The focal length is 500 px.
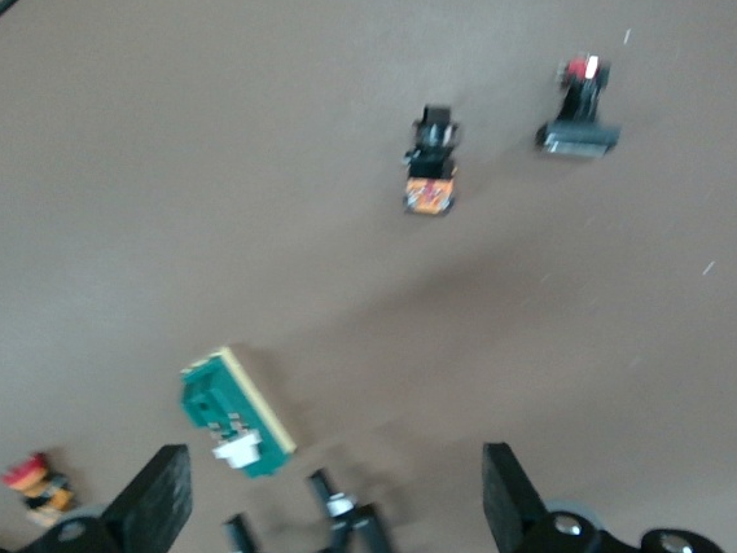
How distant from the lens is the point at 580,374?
0.419 m

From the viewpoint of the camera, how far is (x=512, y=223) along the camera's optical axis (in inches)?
15.48

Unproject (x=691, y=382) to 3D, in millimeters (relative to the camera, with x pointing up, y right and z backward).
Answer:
(-87, 264, -406)

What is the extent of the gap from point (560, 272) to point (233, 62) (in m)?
0.307

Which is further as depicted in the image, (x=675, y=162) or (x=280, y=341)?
(x=280, y=341)

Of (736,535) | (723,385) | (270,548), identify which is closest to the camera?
(723,385)

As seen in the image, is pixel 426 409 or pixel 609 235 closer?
pixel 609 235

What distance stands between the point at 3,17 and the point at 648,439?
0.647 m

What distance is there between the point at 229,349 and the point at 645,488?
393 millimetres

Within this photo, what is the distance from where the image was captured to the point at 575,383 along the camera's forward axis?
0.421 meters

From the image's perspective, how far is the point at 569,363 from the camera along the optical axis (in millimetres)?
417

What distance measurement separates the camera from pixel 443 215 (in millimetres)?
400

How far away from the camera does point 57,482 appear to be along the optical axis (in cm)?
53.8

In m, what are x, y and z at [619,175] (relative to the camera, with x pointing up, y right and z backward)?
(0.075, 0.188, -0.372)

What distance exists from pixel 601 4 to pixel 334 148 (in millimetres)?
214

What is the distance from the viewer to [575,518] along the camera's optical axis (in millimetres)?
105

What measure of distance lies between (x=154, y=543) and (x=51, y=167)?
42.1 centimetres

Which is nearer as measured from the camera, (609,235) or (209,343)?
(609,235)

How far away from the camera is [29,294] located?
47.9 centimetres

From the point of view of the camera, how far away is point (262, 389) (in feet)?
1.538

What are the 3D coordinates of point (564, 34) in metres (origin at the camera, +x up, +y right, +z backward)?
(0.172, 0.139, -0.352)

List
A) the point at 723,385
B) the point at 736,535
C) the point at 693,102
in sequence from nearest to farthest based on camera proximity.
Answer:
1. the point at 693,102
2. the point at 723,385
3. the point at 736,535
